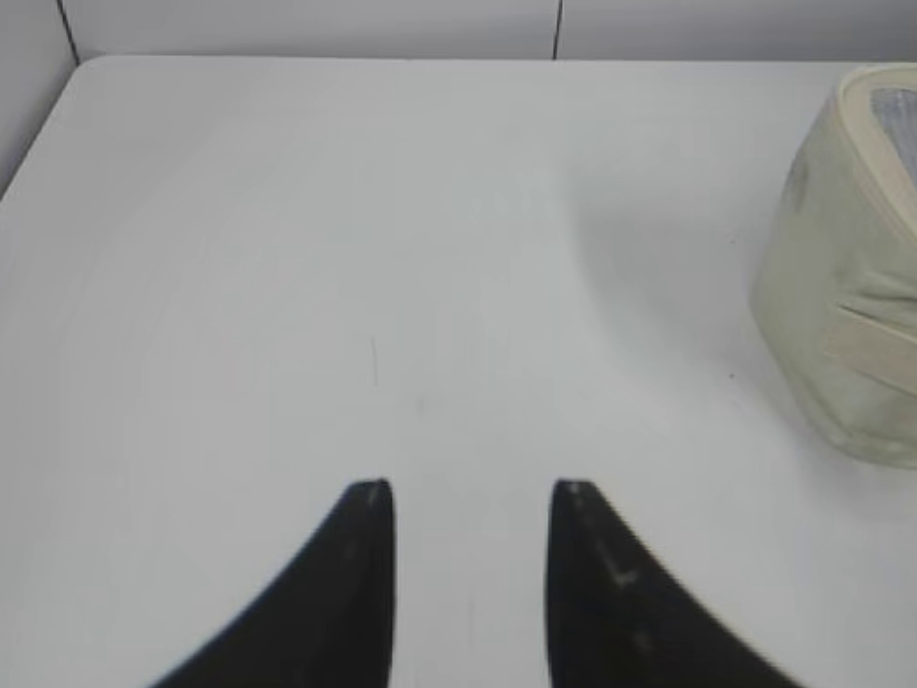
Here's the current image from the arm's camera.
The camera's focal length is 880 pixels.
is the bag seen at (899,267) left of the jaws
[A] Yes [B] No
[B] No
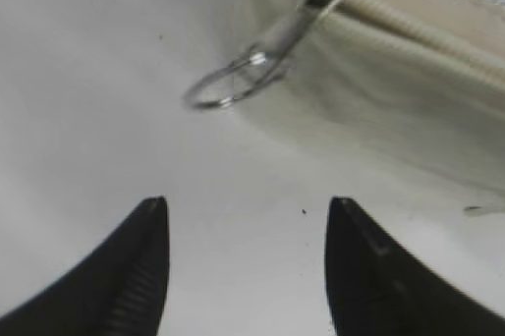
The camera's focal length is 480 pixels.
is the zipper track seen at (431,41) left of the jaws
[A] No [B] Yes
[A] No
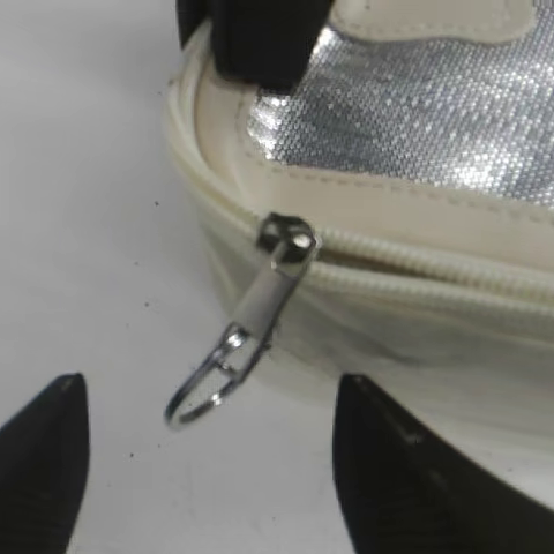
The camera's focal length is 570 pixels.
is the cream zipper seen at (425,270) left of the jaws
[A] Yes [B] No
[B] No
